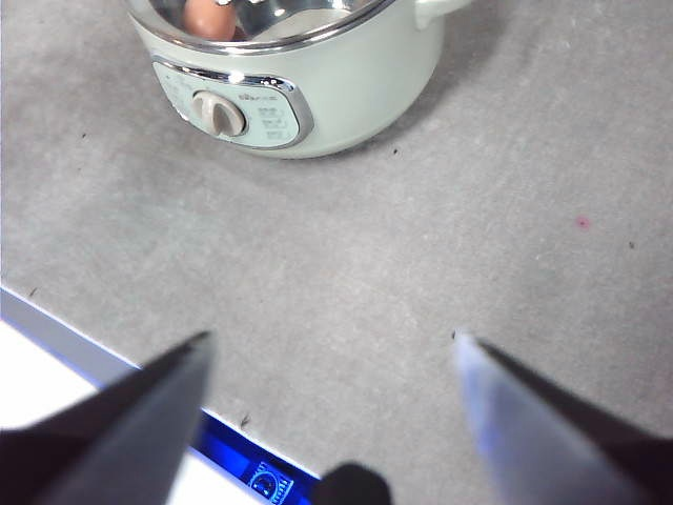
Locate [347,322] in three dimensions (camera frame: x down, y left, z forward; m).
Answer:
(0.054, -0.002, 0.358)

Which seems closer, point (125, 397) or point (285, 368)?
point (125, 397)

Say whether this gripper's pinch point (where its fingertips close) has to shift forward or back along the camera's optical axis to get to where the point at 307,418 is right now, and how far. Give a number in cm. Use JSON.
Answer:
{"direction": "forward", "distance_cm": 20.2}

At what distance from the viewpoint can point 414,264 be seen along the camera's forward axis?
1.208ft

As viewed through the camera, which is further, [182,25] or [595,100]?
[595,100]

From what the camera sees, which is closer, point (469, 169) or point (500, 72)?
point (469, 169)

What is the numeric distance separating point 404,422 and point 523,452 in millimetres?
240

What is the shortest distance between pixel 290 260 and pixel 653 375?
10.58 inches

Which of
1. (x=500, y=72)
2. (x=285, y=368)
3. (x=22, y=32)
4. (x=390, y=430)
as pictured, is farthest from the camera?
(x=22, y=32)

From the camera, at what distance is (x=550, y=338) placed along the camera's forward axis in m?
0.334

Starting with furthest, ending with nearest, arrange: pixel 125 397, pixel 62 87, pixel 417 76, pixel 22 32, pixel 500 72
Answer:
pixel 22 32
pixel 62 87
pixel 500 72
pixel 417 76
pixel 125 397

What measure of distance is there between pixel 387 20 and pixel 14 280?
371 millimetres

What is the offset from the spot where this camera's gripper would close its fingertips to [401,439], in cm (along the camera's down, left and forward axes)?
(10.2, -3.8, 18.9)

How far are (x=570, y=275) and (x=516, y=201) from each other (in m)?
0.070

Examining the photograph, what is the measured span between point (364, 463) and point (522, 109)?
31.0cm

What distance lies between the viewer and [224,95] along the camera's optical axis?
1.073 ft

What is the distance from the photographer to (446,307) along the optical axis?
1.156ft

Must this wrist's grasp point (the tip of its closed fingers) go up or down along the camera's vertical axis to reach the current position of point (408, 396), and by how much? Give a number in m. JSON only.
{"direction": "down", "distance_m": 0.076}

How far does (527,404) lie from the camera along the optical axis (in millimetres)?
97

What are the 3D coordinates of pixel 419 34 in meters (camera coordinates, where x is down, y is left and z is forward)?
(-0.154, -0.053, 0.338)

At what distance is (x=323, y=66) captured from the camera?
1.011 feet

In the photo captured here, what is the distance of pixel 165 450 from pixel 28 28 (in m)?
0.604

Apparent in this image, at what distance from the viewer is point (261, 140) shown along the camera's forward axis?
36.4cm

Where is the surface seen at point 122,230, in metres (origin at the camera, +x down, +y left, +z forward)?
(-0.017, 0.193, 0.414)

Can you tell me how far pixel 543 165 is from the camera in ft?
1.261

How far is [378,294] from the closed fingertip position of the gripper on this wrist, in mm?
231

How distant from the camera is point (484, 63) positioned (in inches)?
16.92
